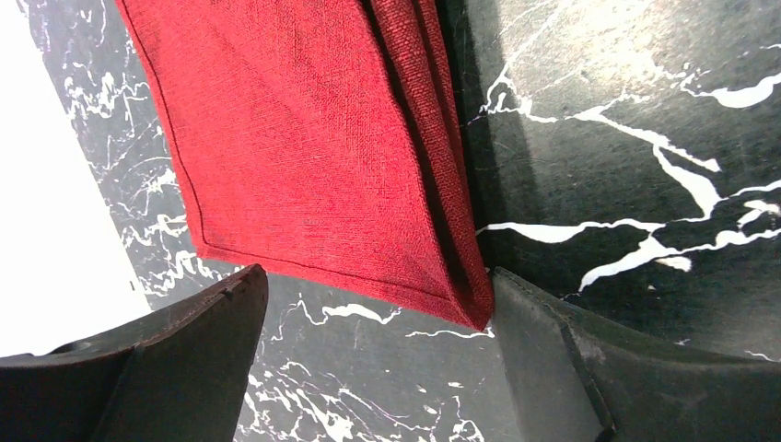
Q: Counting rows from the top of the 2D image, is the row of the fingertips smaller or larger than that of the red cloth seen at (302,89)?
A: larger
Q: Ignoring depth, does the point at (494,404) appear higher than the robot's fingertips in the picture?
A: no
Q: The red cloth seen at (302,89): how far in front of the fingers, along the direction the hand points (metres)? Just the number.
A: 0.067
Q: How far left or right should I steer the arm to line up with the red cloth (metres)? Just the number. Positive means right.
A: -0.031
